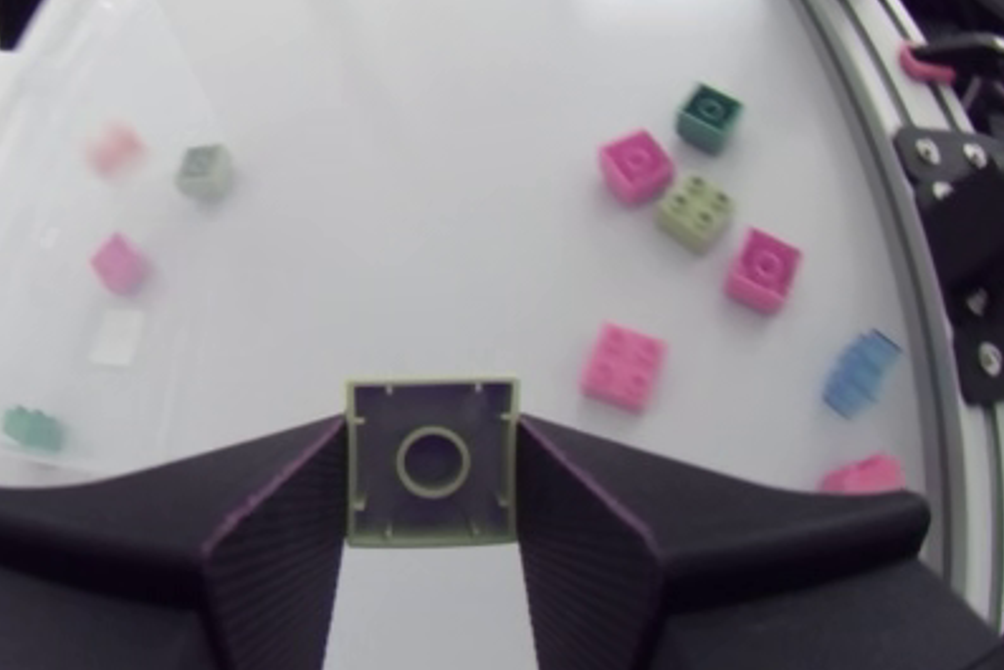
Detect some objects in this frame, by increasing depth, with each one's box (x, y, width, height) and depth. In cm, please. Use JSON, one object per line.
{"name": "gray green toy block", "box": [346, 379, 172, 170], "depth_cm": 9.7}
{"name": "pink toy block", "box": [819, 455, 86, 41], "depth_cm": 17.6}
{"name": "pink toy block", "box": [582, 324, 83, 88], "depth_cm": 24.1}
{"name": "pink toy block", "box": [726, 230, 76, 84], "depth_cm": 24.2}
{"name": "pink toy block", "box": [86, 124, 58, 56], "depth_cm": 25.1}
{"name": "gray green toy block", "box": [658, 174, 73, 79], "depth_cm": 26.8}
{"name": "pink toy block", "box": [599, 129, 76, 76], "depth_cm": 28.8}
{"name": "gray green toy block", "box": [675, 83, 66, 71], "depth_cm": 30.3}
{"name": "gray green toy block", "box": [174, 144, 59, 56], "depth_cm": 35.7}

